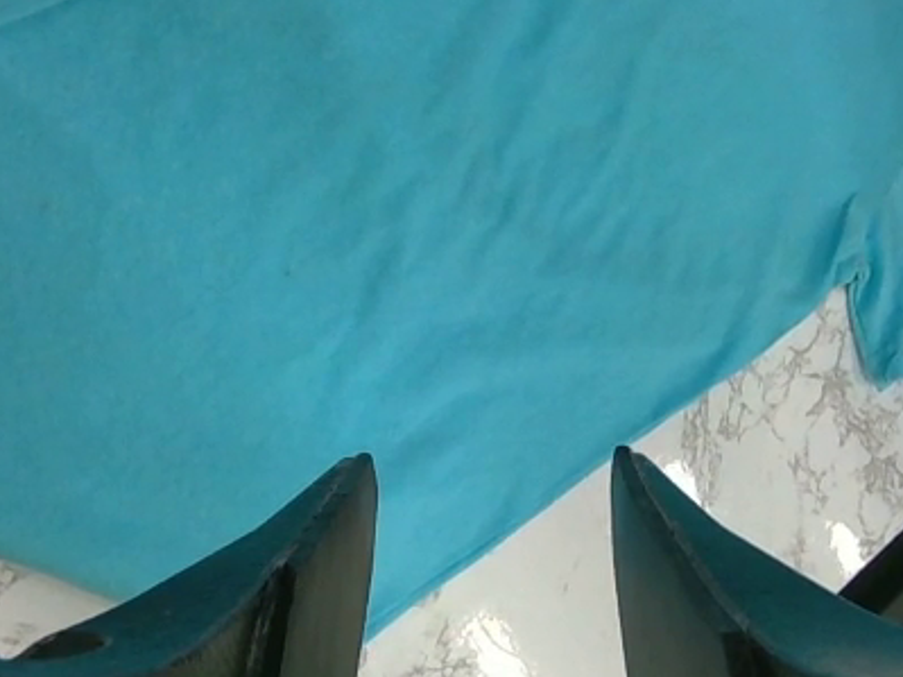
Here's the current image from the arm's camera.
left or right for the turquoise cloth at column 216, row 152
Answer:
Going by the photo, left.
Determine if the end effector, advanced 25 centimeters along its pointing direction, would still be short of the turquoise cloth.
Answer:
no
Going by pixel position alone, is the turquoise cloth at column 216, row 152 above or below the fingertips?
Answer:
The turquoise cloth at column 216, row 152 appears above the fingertips in the photo.
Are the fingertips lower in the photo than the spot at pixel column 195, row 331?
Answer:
Yes.
